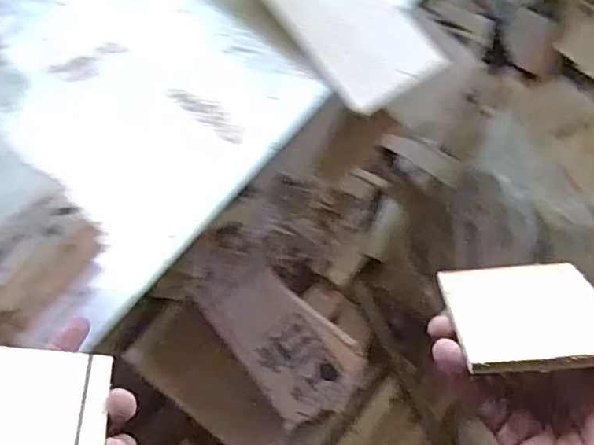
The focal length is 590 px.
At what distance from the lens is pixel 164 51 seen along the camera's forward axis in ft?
2.144

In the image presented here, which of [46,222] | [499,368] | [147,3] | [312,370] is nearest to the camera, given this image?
[499,368]

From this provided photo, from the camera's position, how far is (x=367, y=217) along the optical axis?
1.246m

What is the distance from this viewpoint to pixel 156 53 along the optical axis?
651 mm

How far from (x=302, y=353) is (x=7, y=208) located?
54.0cm

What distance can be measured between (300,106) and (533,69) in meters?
0.939

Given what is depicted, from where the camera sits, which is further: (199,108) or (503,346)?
(199,108)

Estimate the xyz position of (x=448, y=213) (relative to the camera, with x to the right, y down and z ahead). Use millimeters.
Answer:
(303, -16, 1174)

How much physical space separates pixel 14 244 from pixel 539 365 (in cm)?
35.6

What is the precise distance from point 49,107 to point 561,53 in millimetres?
1172

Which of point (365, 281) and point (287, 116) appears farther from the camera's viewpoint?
point (365, 281)

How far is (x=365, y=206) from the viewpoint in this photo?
124.2 cm

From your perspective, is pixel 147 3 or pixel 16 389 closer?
pixel 16 389

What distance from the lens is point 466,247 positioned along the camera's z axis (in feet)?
3.752

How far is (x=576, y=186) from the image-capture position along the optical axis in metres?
1.188

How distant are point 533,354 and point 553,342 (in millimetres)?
17

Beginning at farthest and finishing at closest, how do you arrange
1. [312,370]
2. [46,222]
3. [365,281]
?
[365,281], [312,370], [46,222]

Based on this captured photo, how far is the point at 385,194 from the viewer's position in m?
1.234

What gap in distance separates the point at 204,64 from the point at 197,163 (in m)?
0.129

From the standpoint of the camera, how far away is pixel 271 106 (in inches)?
24.14

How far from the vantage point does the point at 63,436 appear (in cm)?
30.9

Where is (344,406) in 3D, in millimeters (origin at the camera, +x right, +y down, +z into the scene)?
(100, 389, 1220)

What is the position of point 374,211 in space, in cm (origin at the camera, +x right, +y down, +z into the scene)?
(16.4, -2.0, 124.1)
